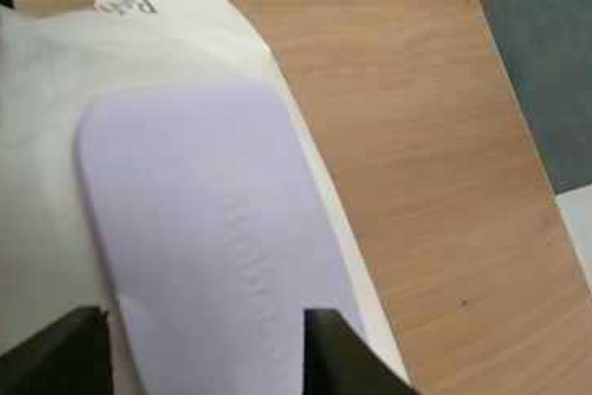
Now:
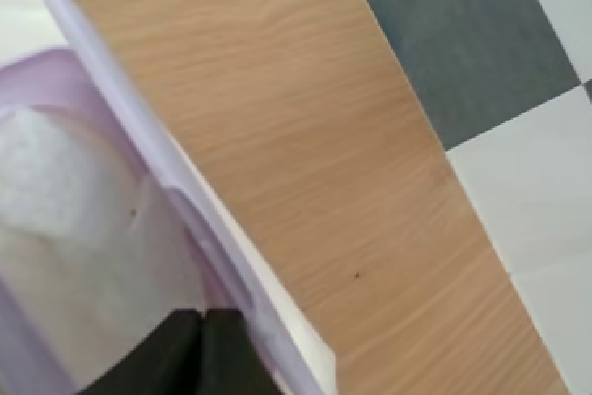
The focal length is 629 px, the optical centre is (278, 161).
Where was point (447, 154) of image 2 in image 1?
[556, 199]
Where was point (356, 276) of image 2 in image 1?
[464, 302]
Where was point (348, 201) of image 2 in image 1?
[462, 229]
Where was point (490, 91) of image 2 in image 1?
out of view
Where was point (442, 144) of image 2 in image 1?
[552, 188]
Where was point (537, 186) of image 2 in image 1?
out of view
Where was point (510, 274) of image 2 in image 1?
out of view
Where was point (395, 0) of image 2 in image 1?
[523, 42]
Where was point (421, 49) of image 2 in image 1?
[543, 92]
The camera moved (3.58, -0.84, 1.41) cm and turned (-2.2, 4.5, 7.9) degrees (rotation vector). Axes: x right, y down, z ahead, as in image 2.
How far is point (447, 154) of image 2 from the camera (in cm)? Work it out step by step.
In image 1: (556, 199)
Lens distortion: small
With the camera's turn undone = (556, 199) rotated by (2.2, -4.5, -7.9) degrees = (500, 140)
Shift in x = 500 - 447 = 53 px
Pixels from centre = 500 - 278 = 222 px
Depth = (focal length · move right - pixels from centre · move ahead) / shift = (629 · 3.58 - 222 · 1.41) / 53 = (2251.82 - 313.02) / 53 = 1938.8 / 53 = 36.6 cm
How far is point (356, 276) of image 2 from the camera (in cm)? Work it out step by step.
In image 1: (464, 302)
Lens distortion: small
With the camera's turn undone = (464, 302) rotated by (2.2, -4.5, -7.9) degrees = (426, 252)
Shift in x = 426 - 356 = 70 px
Pixels from centre = 426 - 278 = 148 px
Depth = (focal length · move right - pixels from centre · move ahead) / shift = (629 · 3.58 - 148 · 1.41) / 70 = (2251.82 - 208.68) / 70 = 2043.14 / 70 = 29.2 cm
